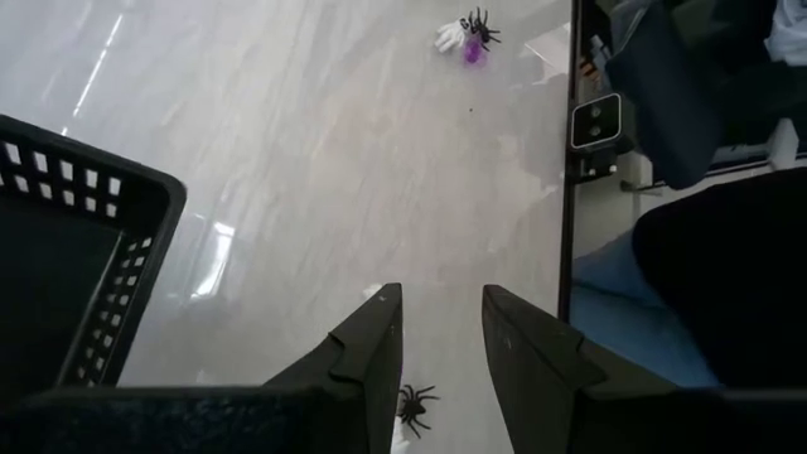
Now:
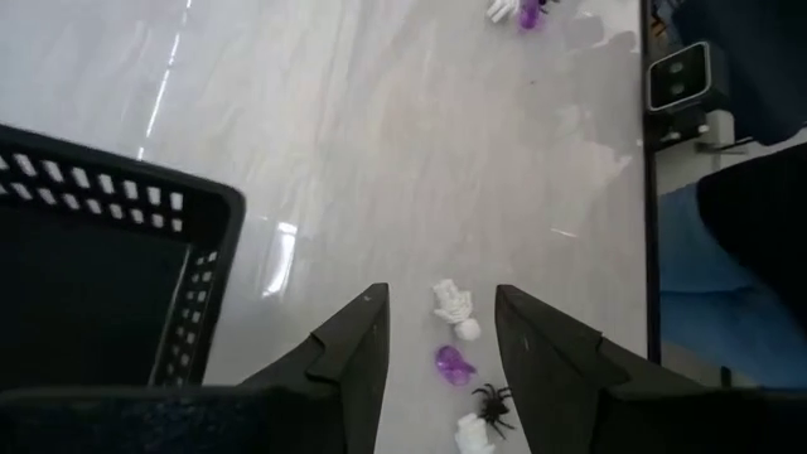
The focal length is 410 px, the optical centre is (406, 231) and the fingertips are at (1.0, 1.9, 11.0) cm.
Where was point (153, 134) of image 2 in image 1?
[81, 114]
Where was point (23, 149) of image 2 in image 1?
out of view
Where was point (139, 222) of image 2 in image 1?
[70, 204]
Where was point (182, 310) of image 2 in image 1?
[107, 296]
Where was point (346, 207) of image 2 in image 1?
[285, 211]
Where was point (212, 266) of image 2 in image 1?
[145, 253]
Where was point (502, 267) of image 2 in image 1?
[430, 280]
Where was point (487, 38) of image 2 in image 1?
[434, 66]
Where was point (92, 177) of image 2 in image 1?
[25, 154]
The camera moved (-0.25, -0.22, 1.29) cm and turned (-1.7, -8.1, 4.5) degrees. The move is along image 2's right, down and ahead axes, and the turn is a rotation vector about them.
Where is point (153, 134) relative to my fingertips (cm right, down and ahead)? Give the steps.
Match in image 1: (81, 114)
Lens distortion: small
Without the rotation = (81, 114) rotated by (1.7, 8.1, -4.5) degrees = (157, 134)
Parallax in x = 157 − 153 = 4 px, too small to triangulate
Depth ≈ 17.5 cm
Right of the camera ≈ -11.0 cm
Down from the camera ≈ -4.2 cm
From the fingertips = (right, down, depth) − fingertips = (-11.0, -4.2, 17.5) − (1.0, 1.9, 11.0) = (-12.0, -6.1, 6.5) cm
Between the fingers? no
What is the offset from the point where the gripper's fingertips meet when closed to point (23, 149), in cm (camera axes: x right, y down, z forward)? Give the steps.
Match in image 1: out of view, so can't triangulate
Depth ≈ 11.5 cm
Right of the camera ≈ -10.9 cm
Down from the camera ≈ -2.3 cm
From the fingertips = (right, down, depth) − fingertips = (-10.9, -2.3, 11.5) − (1.0, 1.9, 11.0) = (-11.9, -4.2, 0.5) cm
Between the fingers? no
